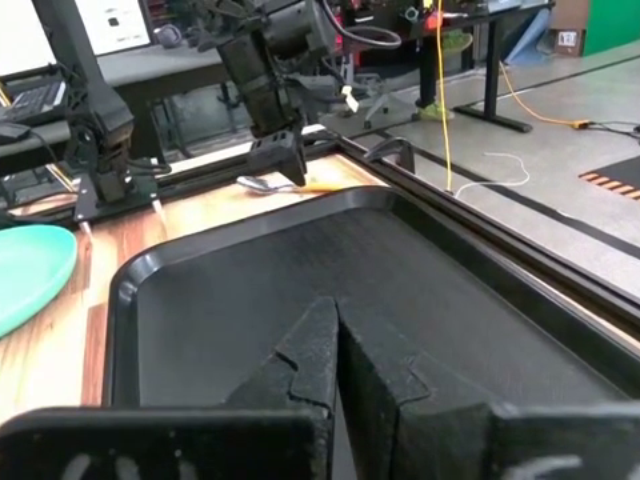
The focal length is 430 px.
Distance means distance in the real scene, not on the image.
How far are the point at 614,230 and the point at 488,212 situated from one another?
1.707ft

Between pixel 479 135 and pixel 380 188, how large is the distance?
9.216 feet

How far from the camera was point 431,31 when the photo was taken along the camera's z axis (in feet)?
7.62

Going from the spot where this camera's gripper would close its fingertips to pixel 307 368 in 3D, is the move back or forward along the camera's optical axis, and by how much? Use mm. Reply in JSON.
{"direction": "back", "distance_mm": 41}

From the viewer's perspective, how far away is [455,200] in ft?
1.67

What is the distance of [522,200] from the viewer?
226.6 cm

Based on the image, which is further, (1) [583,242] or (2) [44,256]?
(1) [583,242]

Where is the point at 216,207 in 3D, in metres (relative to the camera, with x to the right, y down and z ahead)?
(-0.151, -0.048, 0.625)

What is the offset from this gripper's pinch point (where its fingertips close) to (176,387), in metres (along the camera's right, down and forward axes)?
(-0.121, 0.101, 0.235)

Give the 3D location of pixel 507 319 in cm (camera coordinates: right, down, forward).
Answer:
(15.4, 6.6, 36.6)

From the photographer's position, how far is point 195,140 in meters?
3.72

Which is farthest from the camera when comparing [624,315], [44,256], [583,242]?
[583,242]

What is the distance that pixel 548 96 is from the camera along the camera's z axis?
3.54m

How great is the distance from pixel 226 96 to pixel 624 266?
3.10m

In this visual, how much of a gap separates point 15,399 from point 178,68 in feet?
2.64

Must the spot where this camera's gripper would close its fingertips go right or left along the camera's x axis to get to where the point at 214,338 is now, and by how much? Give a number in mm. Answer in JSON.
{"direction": "left", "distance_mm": 102}

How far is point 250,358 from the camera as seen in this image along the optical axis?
14.35 inches

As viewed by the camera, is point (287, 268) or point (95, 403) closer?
point (95, 403)

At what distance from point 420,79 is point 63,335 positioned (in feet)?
11.17

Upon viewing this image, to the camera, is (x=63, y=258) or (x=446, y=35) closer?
(x=63, y=258)

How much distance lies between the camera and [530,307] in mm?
365

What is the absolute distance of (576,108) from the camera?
322.1 centimetres

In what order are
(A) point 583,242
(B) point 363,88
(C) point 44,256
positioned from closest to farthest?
(C) point 44,256 → (A) point 583,242 → (B) point 363,88

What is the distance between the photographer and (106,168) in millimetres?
608

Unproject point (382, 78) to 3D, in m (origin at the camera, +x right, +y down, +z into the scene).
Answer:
(0.482, -1.273, 3.424)

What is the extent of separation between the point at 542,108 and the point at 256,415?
3817mm

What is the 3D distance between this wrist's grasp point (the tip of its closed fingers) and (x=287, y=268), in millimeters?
363
